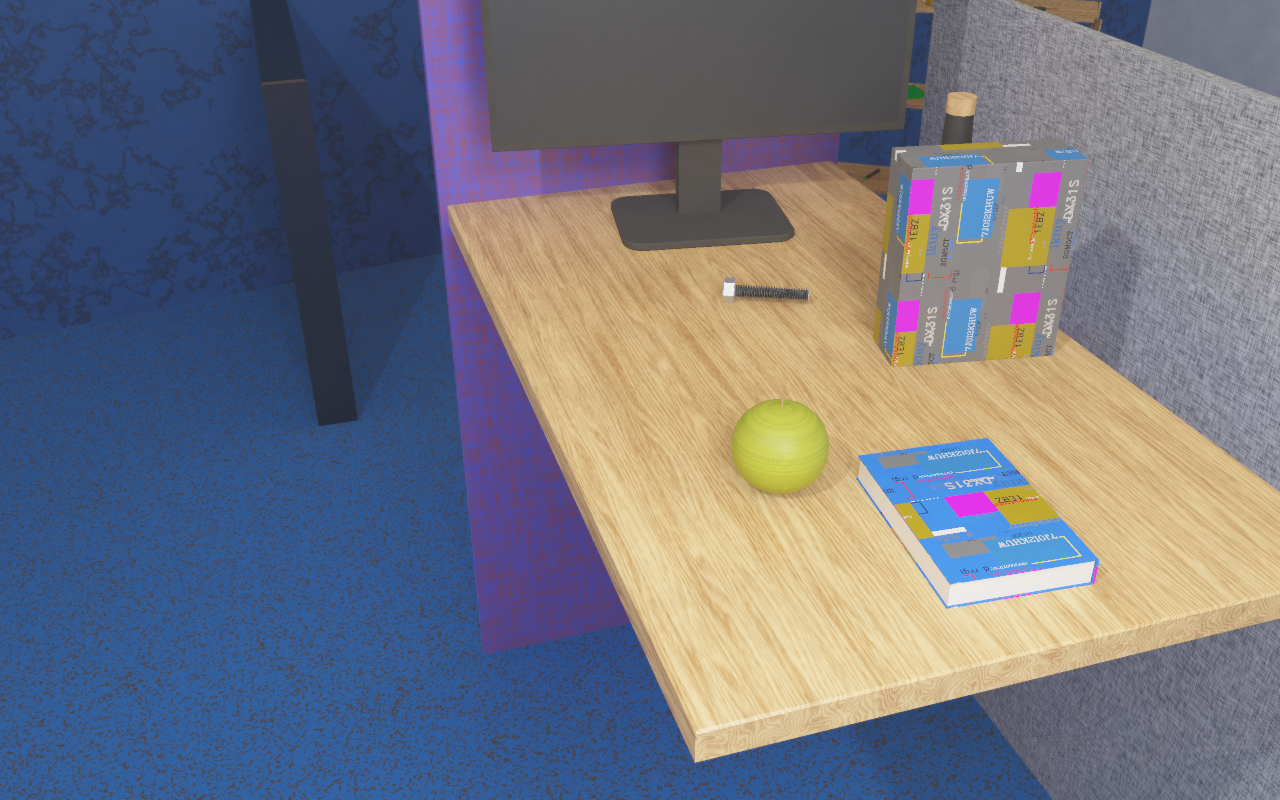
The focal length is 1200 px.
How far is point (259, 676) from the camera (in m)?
1.99
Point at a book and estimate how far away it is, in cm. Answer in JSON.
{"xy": [974, 523], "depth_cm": 94.8}
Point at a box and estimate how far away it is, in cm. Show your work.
Location: (976, 250)
Endpoints: (969, 360), (991, 142)
Size in the image = √((991 − 969)² + (360 − 142)²) = 219 px
True size ≈ 21.9 cm
Depth = focal length × true size / size in the image = 1200 × 21.9 / 219 = 120.0 cm
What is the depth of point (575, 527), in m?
1.95
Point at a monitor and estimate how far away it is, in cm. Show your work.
Location: (693, 92)
Endpoints: (490, 125), (903, 125)
Size in the image = 903 − 490 = 413 px
True size ≈ 52.4 cm
Depth = focal length × true size / size in the image = 1200 × 52.4 / 413 = 152.3 cm
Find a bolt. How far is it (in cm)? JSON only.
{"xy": [760, 292], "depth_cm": 134.2}
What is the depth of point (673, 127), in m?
1.49
